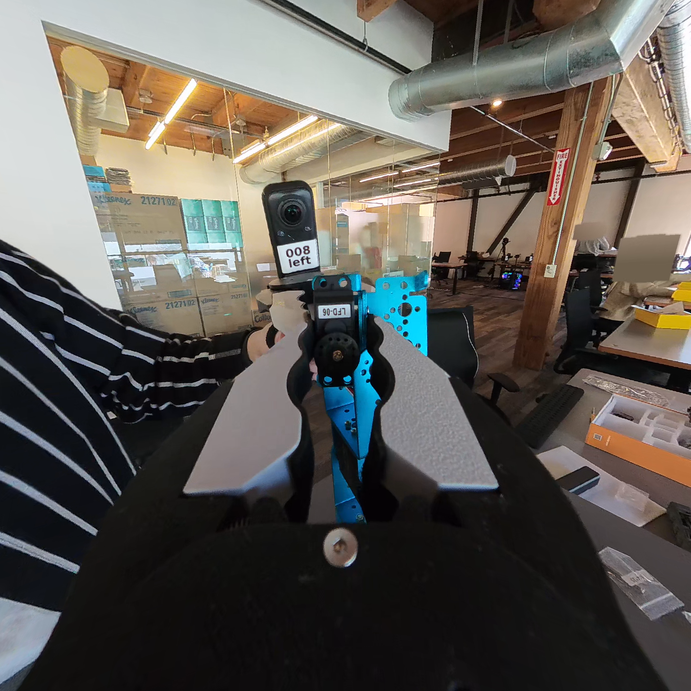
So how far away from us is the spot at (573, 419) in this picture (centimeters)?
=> 118.1
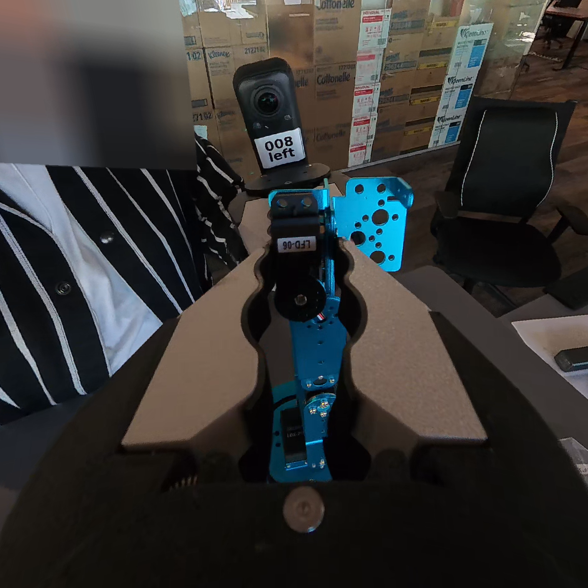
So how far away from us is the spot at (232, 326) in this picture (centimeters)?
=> 9.1
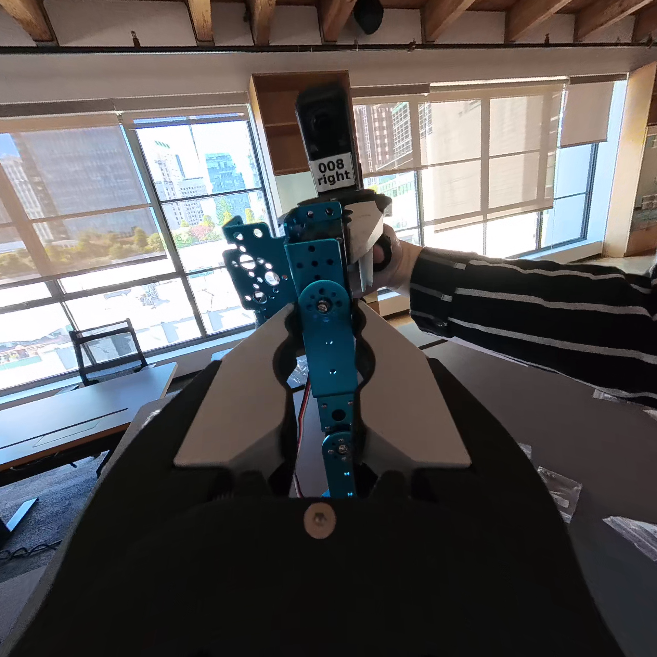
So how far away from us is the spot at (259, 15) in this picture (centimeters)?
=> 233.9
